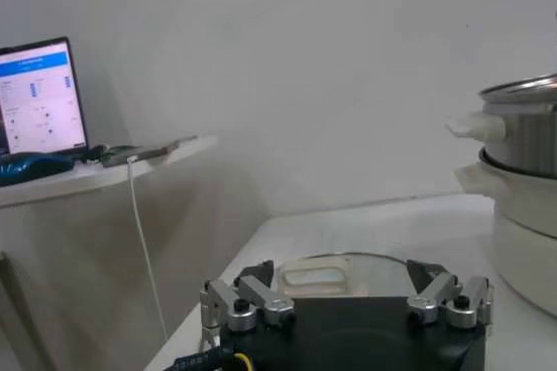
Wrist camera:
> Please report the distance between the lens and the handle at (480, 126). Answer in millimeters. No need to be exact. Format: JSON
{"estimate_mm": 324}
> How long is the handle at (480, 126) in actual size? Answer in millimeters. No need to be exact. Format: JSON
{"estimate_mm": 51}
